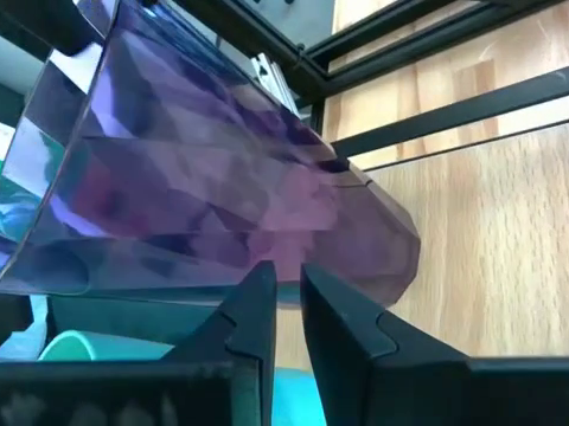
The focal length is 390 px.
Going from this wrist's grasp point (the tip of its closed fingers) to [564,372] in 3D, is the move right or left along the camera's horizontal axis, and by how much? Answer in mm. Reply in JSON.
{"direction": "right", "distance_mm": 23}

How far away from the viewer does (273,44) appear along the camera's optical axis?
401mm

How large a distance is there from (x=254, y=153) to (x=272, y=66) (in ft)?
1.136

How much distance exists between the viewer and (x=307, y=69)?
1.447 ft

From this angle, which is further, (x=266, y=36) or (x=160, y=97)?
(x=266, y=36)

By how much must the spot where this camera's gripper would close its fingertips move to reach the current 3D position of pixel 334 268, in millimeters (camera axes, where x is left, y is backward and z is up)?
(-15, -36, -2)

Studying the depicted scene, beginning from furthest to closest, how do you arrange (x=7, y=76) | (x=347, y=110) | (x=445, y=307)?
(x=7, y=76) → (x=347, y=110) → (x=445, y=307)

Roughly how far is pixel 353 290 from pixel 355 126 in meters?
0.378

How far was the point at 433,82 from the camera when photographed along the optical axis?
0.388m

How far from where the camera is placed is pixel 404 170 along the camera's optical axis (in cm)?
20.4

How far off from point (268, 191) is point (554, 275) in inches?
4.47

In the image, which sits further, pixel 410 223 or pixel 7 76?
pixel 7 76

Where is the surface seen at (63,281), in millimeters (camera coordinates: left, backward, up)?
(52, -86, -16)

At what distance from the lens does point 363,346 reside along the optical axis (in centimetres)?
6.6

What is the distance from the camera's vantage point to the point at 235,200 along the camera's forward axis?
0.104m

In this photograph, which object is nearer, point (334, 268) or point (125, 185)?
point (125, 185)

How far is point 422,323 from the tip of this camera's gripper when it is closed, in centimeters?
9.2

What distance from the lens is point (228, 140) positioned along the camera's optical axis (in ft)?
0.326

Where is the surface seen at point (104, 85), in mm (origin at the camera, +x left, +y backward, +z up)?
(35, -73, 25)

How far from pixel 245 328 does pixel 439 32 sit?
0.404 meters

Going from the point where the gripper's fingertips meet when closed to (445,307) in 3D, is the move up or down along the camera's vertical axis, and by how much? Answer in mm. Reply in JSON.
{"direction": "down", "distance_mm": 22}

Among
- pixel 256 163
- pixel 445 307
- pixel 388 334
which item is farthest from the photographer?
pixel 445 307

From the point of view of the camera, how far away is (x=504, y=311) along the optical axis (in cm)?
15.5

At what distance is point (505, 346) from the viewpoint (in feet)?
0.495

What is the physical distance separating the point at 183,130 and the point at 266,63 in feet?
1.176

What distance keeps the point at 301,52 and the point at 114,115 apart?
0.393 m

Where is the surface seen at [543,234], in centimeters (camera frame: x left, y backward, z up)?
(-9.9, -15.4, -0.8)
